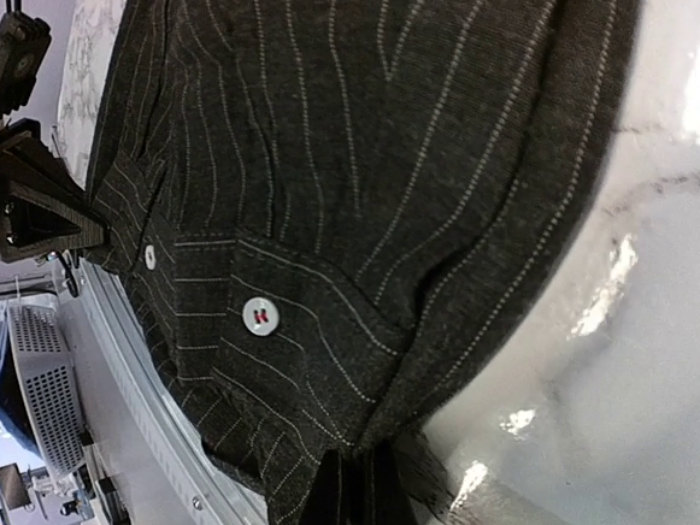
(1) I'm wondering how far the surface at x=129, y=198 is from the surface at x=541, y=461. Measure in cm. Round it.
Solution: I'd say 21 centimeters.
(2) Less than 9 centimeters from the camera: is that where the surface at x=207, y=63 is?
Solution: no
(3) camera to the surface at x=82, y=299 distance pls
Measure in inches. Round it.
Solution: Depth: 16 inches.
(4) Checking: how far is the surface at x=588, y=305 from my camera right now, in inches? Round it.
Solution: 3 inches.
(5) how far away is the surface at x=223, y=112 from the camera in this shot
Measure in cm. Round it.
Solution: Maybe 11 centimeters.
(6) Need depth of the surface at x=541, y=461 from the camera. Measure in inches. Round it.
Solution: Estimated at 3 inches.
